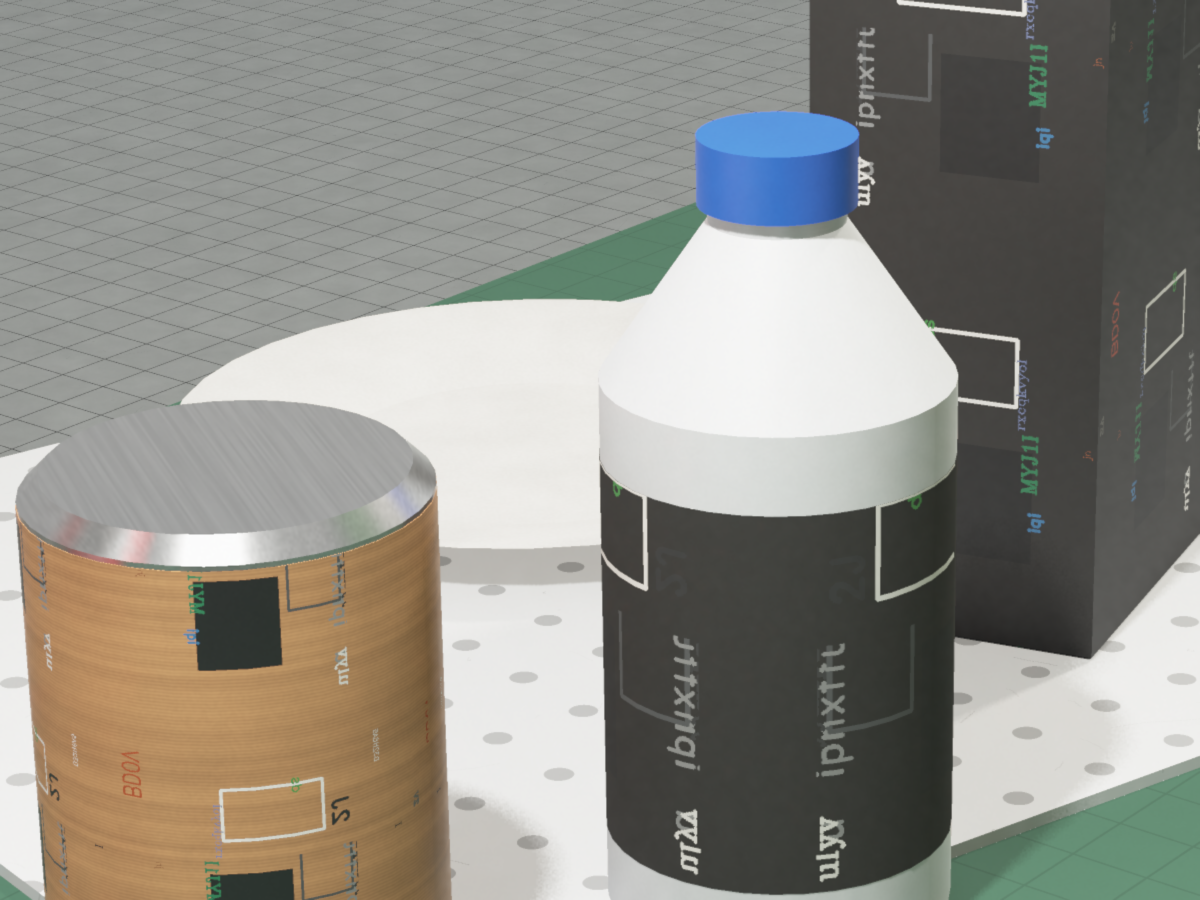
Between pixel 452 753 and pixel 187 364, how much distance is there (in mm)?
3093

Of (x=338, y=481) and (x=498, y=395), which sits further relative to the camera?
(x=498, y=395)

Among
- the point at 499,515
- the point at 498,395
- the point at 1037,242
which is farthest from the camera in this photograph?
the point at 498,395

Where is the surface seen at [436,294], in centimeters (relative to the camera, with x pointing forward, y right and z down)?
(409.7, -16.9, -16.1)

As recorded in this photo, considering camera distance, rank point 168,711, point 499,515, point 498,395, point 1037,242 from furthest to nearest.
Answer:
point 498,395 > point 499,515 > point 1037,242 > point 168,711

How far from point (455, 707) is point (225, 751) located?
191mm

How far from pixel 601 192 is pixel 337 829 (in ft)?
12.304

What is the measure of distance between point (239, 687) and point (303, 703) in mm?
12

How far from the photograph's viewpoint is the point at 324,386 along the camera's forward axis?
1.028 meters

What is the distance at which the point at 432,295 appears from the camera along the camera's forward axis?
409.4 centimetres

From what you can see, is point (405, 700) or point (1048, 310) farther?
point (1048, 310)

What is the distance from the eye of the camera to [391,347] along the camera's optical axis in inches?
41.38

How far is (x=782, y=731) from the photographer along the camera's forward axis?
73.3cm

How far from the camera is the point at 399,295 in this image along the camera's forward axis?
161.25 inches

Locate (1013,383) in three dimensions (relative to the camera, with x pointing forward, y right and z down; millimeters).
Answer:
(865, 90, -15)

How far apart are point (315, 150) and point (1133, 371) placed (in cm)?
375.7

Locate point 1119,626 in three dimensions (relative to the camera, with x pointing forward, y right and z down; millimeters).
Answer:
(898, 118, 40)

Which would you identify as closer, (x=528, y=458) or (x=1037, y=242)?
(x=1037, y=242)

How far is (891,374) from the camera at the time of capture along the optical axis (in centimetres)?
72.2

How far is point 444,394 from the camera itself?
40.84 inches

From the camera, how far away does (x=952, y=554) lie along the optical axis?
2.451ft

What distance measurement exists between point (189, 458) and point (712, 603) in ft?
0.330

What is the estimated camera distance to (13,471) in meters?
1.002
